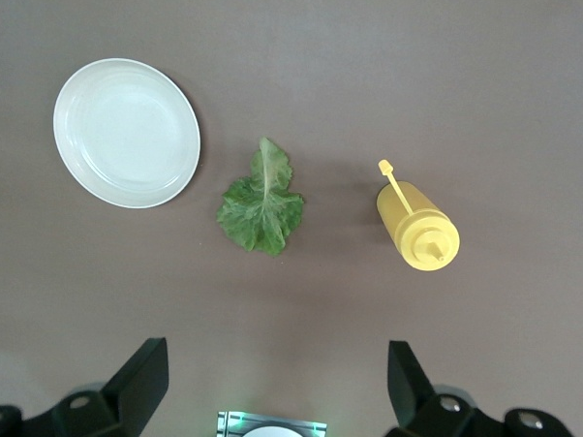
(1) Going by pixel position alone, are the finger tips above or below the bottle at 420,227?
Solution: Below
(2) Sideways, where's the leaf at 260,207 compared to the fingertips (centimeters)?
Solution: Left: 5.0 centimetres
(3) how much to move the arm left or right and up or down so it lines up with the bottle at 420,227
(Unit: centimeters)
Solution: Right: 12.9 centimetres and up: 2.0 centimetres
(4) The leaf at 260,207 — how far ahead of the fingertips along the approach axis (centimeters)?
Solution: Approximately 37.3 centimetres
